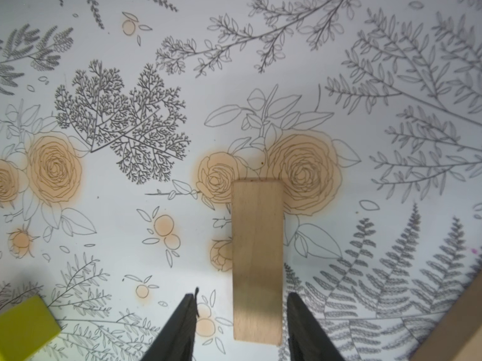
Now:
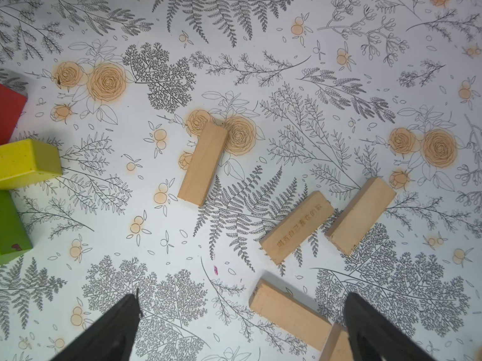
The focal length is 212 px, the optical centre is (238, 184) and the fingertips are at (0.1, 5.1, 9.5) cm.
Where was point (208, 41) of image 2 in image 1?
[175, 5]
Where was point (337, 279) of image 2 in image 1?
out of view
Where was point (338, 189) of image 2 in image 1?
out of view
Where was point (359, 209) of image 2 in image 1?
out of view
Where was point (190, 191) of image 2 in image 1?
[253, 327]
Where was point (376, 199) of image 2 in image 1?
out of view
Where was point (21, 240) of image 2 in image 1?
out of view
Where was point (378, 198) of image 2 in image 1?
out of view
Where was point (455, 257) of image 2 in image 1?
out of view
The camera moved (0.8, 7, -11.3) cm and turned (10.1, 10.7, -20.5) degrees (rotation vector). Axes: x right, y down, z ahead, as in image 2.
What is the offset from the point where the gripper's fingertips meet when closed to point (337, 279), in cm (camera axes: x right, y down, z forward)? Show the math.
Same point in image 1: out of view, so can't triangulate
Estimated depth ≈ 21.2 cm
Right of the camera ≈ 9.9 cm
Down from the camera ≈ 8.9 cm
From the fingertips = (right, down, depth) - fingertips = (9.9, 8.9, 21.2) - (0.1, 5.1, 9.5) = (9.8, 3.8, 11.7) cm
Between the fingers? no
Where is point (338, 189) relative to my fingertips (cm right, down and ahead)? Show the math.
Same point in image 1: out of view, so can't triangulate
Estimated depth ≈ 22.1 cm
Right of the camera = (x - centre x) × depth / focal length = (338 - 238) × 22.1 / 212 = 10.4 cm
Down from the camera = (y - centre y) × depth / focal length = (189 - 184) × 22.1 / 212 = 0.5 cm
From the fingertips = (right, down, depth) - fingertips = (10.4, 0.5, 22.1) - (0.1, 5.1, 9.5) = (10.3, -4.6, 12.6) cm
Between the fingers? no
